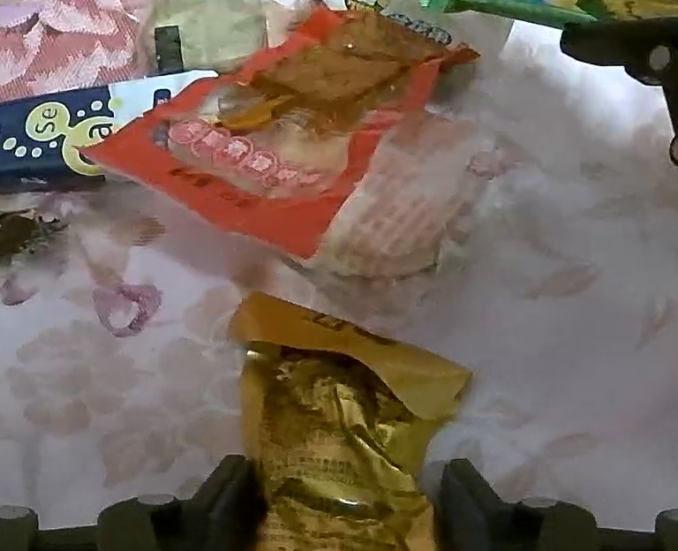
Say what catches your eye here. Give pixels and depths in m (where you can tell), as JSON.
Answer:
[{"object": "gold foil snack pack", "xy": [342, 460], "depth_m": 0.136}, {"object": "red snack pack", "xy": [289, 133], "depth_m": 0.195}, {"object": "pale round wafer pack", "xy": [403, 213], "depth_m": 0.185}, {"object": "small clear biscuit pack", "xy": [209, 18]}]

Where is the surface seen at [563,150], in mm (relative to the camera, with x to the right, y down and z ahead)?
(83, -47, 234)

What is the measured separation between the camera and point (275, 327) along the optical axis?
0.533ft

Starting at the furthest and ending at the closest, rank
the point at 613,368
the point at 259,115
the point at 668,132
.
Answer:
the point at 668,132, the point at 259,115, the point at 613,368

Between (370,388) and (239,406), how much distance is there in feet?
0.122

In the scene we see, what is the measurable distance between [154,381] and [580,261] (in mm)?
133

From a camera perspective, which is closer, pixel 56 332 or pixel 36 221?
pixel 56 332

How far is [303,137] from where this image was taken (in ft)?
0.640

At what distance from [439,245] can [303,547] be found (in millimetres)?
99

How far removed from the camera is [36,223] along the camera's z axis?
20.1cm

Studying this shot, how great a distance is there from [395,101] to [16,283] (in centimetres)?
13.3

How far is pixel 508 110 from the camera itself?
0.808 ft

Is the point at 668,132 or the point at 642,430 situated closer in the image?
the point at 642,430

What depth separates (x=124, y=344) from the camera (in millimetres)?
178

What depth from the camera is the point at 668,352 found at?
0.176m

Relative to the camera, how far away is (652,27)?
0.490ft

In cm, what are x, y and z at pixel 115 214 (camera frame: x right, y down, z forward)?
(-7.3, -2.1, 20.6)

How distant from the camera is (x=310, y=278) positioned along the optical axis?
7.57 inches
